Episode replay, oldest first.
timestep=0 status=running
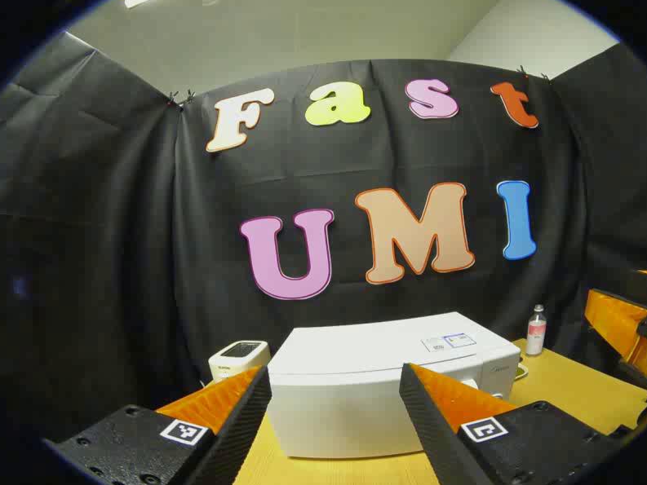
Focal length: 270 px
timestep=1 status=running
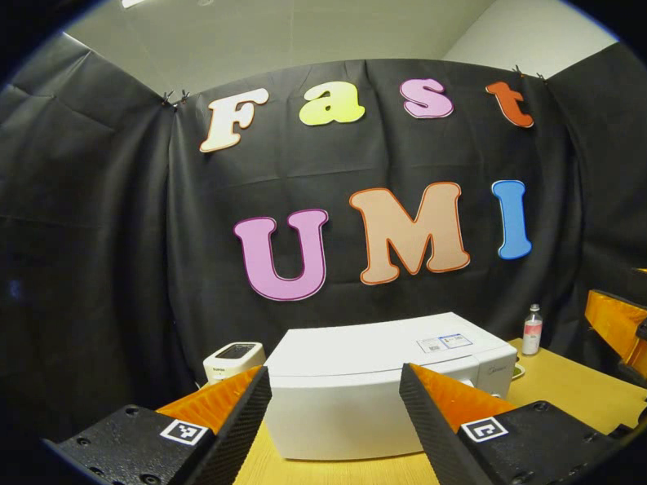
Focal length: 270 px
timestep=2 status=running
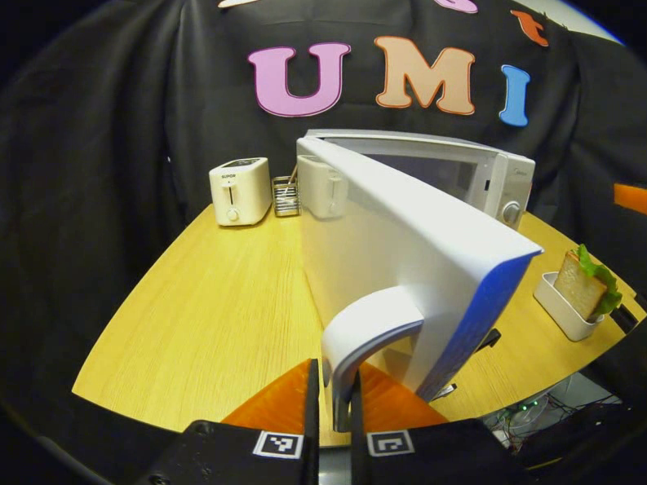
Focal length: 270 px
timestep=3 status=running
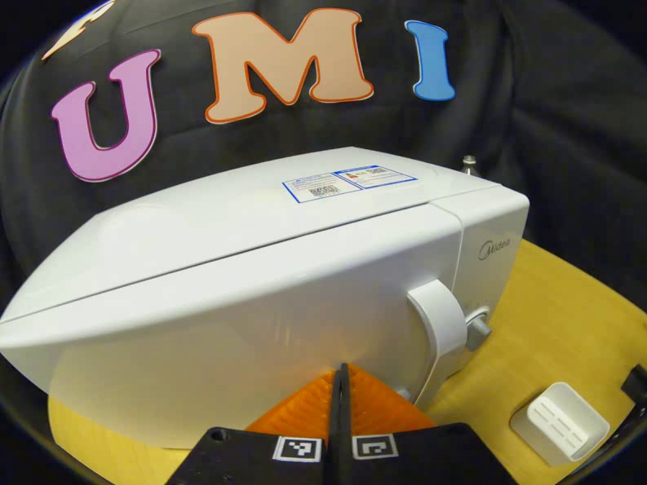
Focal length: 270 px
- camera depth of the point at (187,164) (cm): 45.2
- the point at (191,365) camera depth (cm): 9.0
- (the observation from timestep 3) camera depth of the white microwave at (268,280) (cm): 8.9
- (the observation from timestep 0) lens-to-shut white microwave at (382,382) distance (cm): 29.6
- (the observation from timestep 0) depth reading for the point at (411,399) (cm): 11.3
